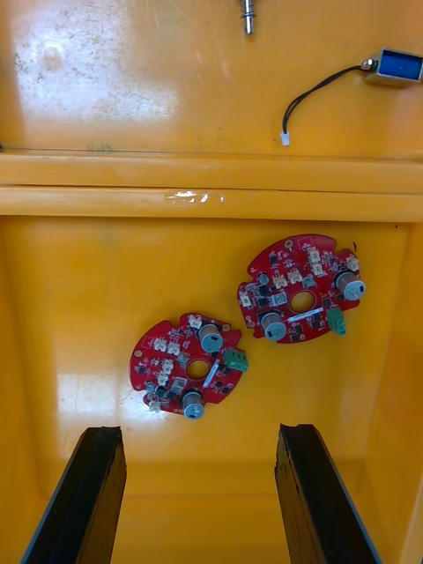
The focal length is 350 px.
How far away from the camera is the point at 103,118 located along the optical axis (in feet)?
0.754

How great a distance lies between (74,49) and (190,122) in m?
0.085

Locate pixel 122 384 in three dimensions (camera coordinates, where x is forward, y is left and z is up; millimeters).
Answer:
(290, 67, -93)

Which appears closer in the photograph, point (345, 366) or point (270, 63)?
point (270, 63)

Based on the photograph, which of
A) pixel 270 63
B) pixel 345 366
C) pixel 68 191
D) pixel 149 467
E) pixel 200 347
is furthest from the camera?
pixel 149 467

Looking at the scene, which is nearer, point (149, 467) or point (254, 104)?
point (254, 104)

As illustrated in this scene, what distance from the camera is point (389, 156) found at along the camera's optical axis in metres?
0.241

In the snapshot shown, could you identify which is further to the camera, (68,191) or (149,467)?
(149,467)

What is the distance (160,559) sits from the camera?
0.284 meters

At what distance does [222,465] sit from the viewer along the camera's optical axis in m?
0.318

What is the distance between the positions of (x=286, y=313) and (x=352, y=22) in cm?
19.8

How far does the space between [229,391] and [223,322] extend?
0.209 feet

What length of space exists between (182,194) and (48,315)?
160mm

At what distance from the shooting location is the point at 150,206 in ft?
0.600

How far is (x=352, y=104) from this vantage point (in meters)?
0.231

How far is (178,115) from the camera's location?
230mm

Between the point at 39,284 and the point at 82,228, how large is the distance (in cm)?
5.6

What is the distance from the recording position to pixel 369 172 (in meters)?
0.180

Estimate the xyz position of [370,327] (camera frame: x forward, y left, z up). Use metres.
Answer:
(0.279, -0.136, -0.044)

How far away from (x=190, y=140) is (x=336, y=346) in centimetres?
19.8

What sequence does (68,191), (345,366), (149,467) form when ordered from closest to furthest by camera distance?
1. (68,191)
2. (345,366)
3. (149,467)

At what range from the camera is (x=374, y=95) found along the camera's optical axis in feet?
0.752

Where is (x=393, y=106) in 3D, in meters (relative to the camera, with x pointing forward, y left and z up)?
(0.231, -0.129, 0.113)
